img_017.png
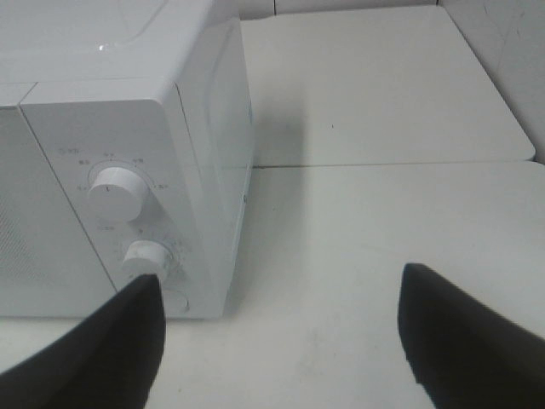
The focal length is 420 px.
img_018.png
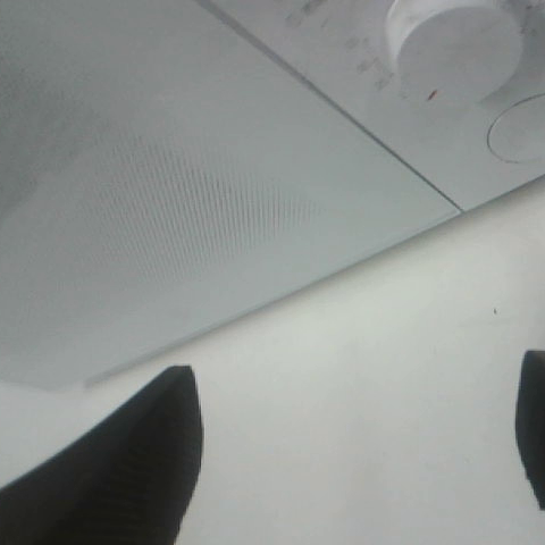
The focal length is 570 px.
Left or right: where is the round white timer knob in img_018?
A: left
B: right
B

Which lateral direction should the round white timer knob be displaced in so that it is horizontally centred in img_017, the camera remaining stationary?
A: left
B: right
B

